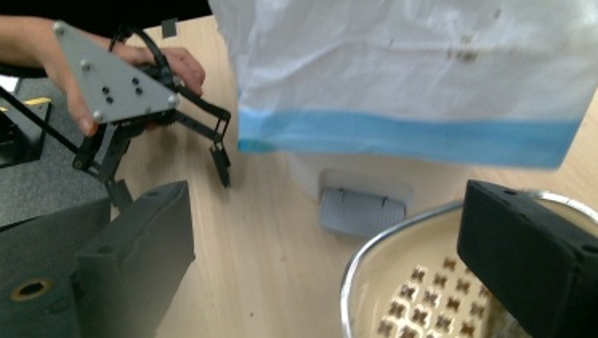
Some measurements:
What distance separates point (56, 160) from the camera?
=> 1223 mm.
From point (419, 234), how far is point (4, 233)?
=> 468 mm.
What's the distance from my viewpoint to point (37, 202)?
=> 1120 mm.
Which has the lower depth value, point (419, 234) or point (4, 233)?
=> Point (419, 234).
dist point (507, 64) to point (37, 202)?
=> 1372 mm.
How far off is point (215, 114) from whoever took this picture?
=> 324 mm.
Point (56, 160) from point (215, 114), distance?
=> 1194 mm.
